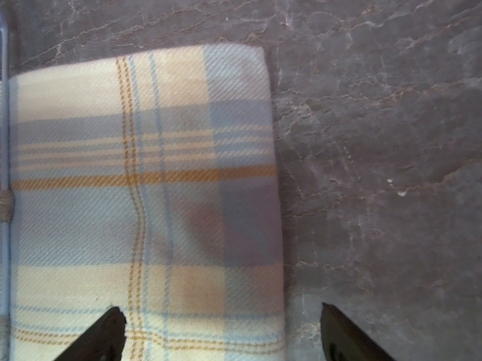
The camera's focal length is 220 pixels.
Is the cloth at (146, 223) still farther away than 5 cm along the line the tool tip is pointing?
Yes
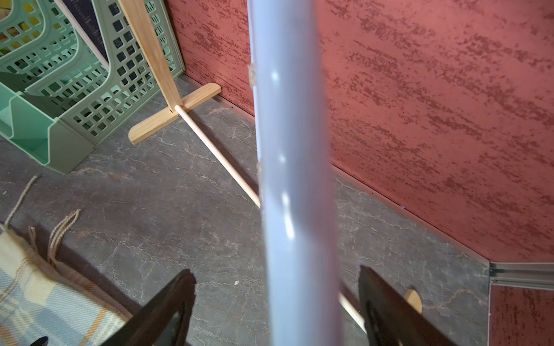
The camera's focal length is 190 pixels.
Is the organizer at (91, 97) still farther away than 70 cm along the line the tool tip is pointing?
No
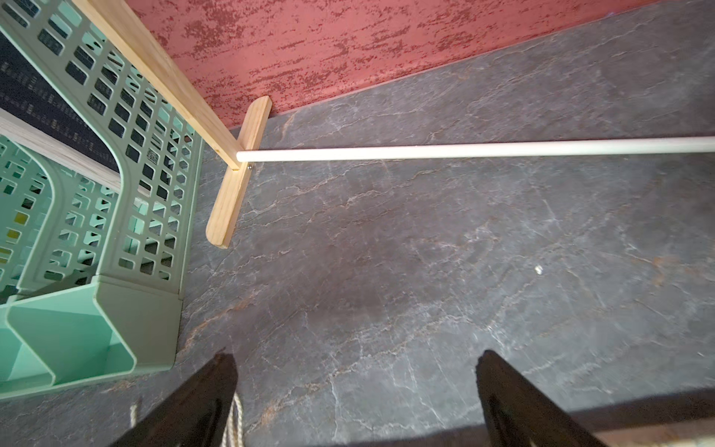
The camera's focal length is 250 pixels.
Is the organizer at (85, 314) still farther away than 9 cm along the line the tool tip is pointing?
Yes
